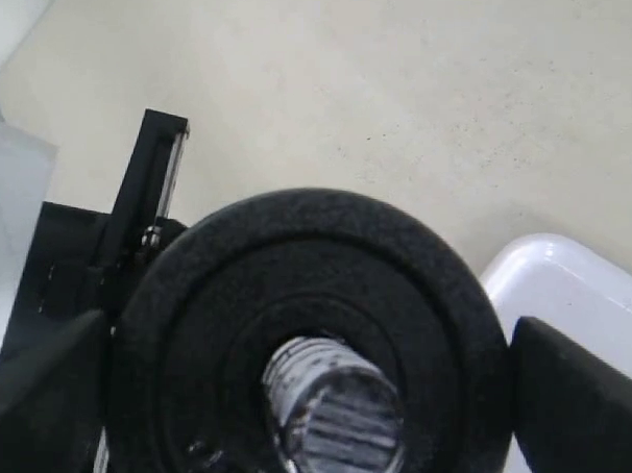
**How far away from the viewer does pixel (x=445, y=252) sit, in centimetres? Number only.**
11.5

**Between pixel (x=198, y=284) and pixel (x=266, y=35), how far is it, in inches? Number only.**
18.1

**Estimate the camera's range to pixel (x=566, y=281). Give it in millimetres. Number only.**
316

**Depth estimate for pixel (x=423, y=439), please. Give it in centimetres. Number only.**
11.3

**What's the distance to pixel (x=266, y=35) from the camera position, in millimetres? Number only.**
516

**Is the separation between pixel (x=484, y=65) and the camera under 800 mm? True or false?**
True

